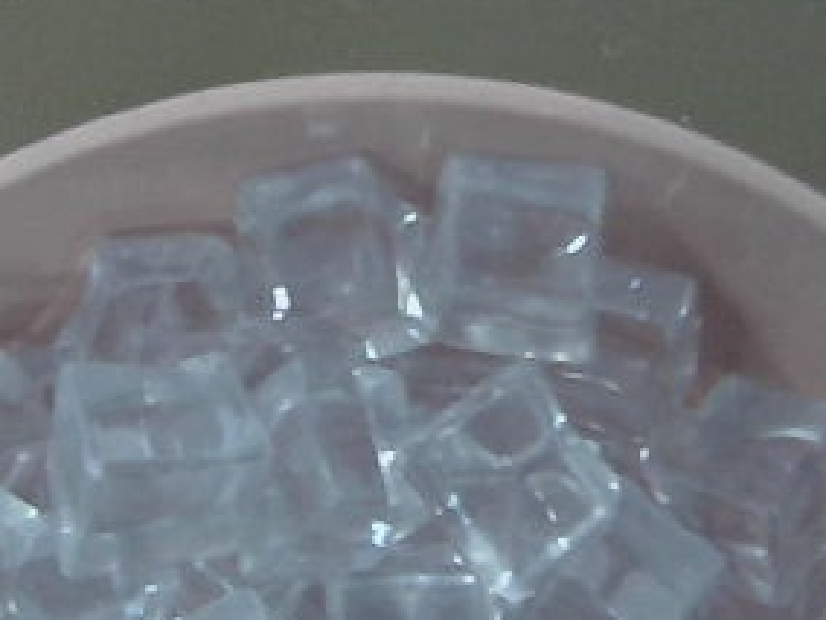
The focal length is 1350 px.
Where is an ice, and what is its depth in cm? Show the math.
Pixel: (516, 245)
Edges: (430, 250), (598, 263)
Apparent span = √((598 - 430)² + (263 - 250)²) = 169 px
Real span ≈ 2.3 cm
Depth = focal length × real span / apparent span = 1350 × 2.3 / 169 = 18.4 cm
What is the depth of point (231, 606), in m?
0.180
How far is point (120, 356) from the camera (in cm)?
18.3
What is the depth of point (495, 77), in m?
0.268
